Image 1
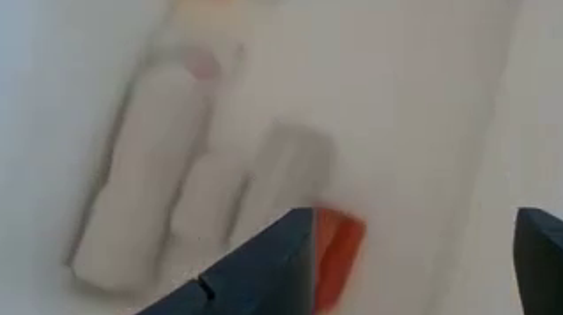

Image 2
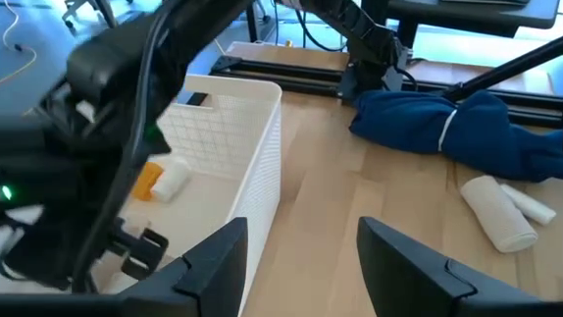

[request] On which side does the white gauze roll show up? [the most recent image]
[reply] right
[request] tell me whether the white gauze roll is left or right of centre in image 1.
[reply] left
